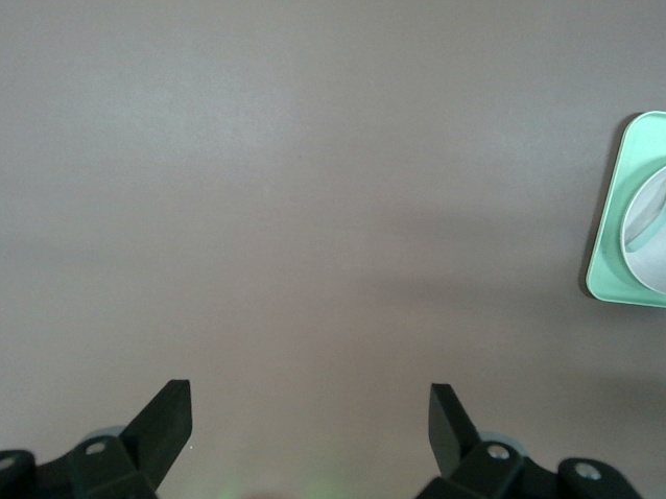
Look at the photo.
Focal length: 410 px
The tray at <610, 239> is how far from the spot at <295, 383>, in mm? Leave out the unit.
507
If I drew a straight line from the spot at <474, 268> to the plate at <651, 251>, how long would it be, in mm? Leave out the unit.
246
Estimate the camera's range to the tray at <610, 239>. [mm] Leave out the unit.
567
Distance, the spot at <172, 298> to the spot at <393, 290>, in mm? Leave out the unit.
325
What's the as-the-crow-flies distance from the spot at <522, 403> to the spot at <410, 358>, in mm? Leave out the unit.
197
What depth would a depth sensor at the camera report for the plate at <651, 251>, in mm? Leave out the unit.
561
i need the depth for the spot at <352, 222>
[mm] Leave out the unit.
574
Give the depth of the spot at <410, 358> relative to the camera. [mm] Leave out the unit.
616
